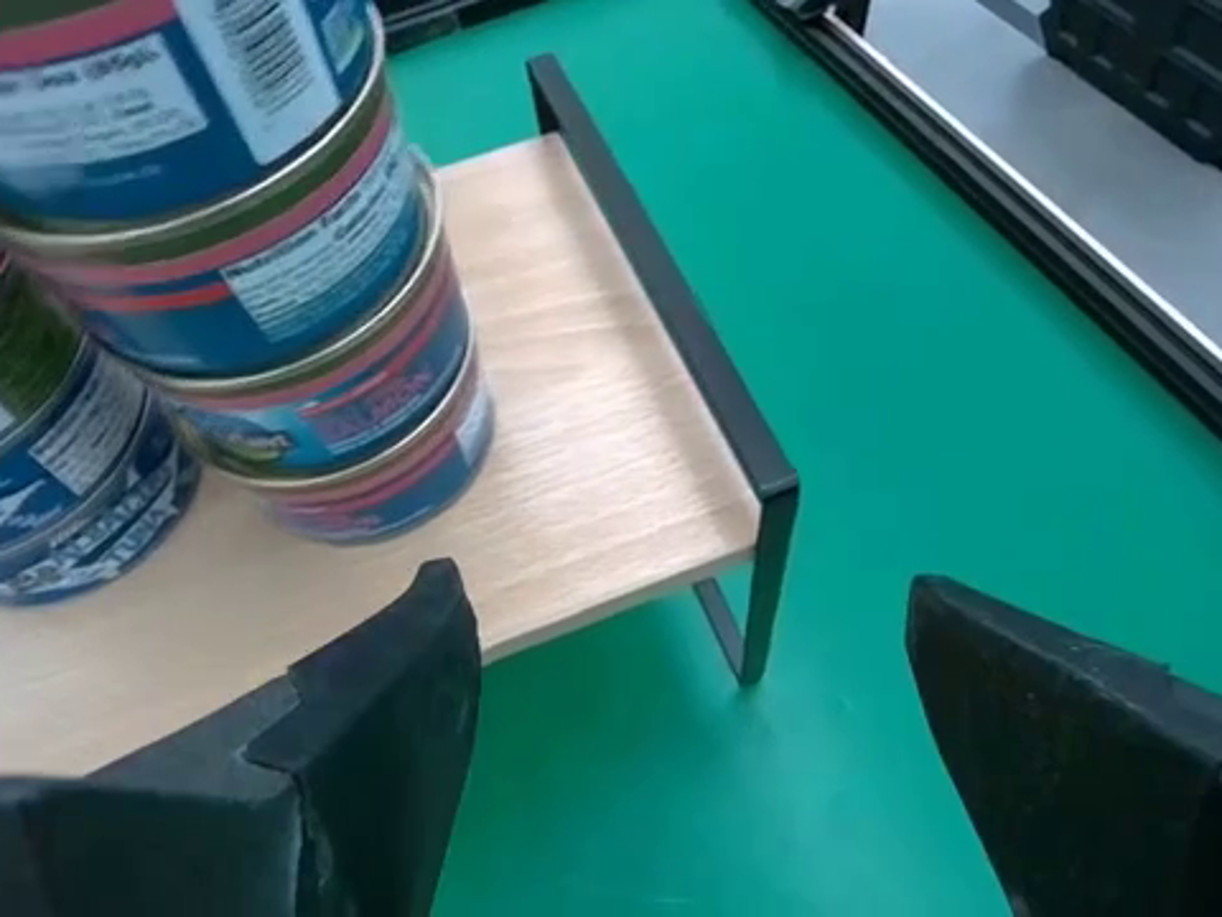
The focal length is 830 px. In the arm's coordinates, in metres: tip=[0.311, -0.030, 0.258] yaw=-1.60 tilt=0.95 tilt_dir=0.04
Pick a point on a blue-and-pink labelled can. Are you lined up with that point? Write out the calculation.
Blue-and-pink labelled can: at (362, 505)
Where the gripper would land, going straight down: (711, 877)
Gap right in the image ~ -0.092 m
Gap up in the image ~ 0.071 m
Image right, in the arm's axes = (cos(yaw), sin(yaw)) = (cos(-1.60), sin(-1.60)) = (-0.029, -1.000)
Image up, in the arm's axes = (-sin(yaw), cos(yaw)) = (1.000, -0.029)
Move = gap right * image right + gap up * image up = -0.092 * (-0.029, -1.000) + 0.071 * (1.000, -0.029) = (0.074, 0.090) m
New position = tip + move = (0.311, -0.030) + (0.074, 0.090) = (0.385, 0.060) m
Length of the move = sqrt(0.074**2 + 0.090**2) = 0.117 m
Lined up (within 0.02 m)? 0.117 >= 0.02, so no
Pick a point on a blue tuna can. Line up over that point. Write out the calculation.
Blue tuna can: at (108, 536)
Where the gripper would land, going straight down: (711, 877)
Gap right in the image ~ -0.167 m
Gap up in the image ~ 0.065 m
Image right, in the arm's axes = (cos(yaw), sin(yaw)) = (cos(-1.60), sin(-1.60)) = (-0.029, -1.000)
Image up, in the arm's axes = (-sin(yaw), cos(yaw)) = (1.000, -0.029)
Move = gap right * image right + gap up * image up = -0.167 * (-0.029, -1.000) + 0.065 * (1.000, -0.029) = (0.070, 0.165) m
New position = tip + move = (0.311, -0.030) + (0.070, 0.165) = (0.381, 0.135) m
Length of the move = sqrt(0.070**2 + 0.165**2) = 0.179 m
Lined up before the move (within 0.02 m)? 0.179 >= 0.02, so no
